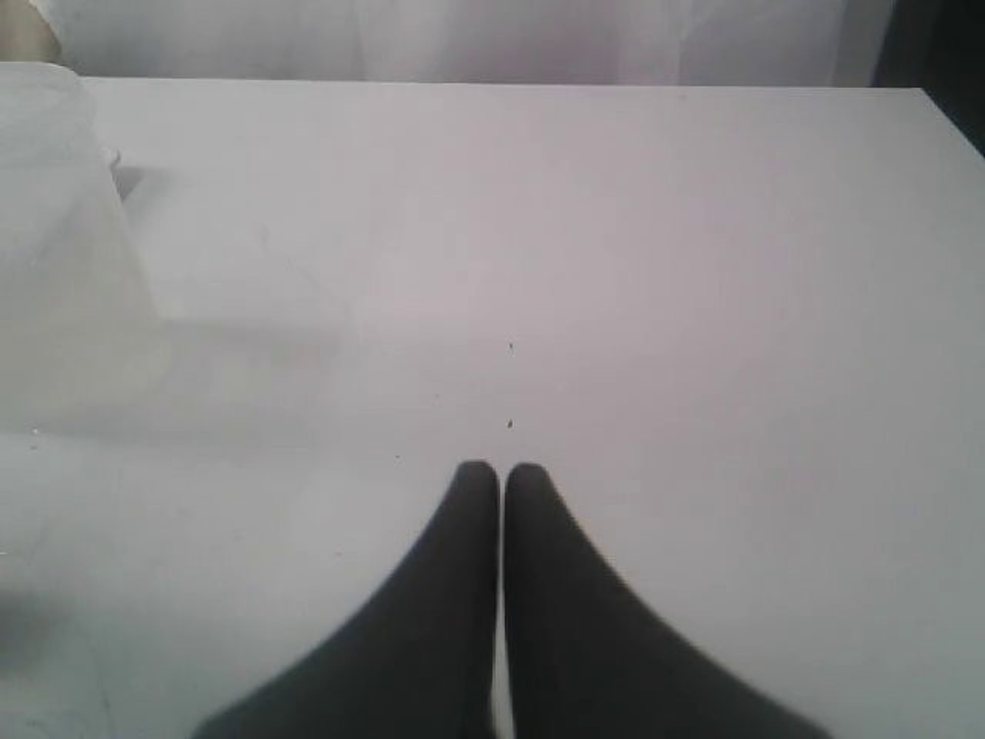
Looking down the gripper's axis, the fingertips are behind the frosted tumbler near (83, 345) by 0.203 metres.
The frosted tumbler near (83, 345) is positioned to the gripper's left.
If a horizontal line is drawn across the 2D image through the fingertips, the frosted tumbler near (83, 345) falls above it.
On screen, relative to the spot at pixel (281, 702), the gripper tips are higher.
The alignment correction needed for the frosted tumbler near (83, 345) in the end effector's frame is 0.171 metres to the left and 0.043 metres down.
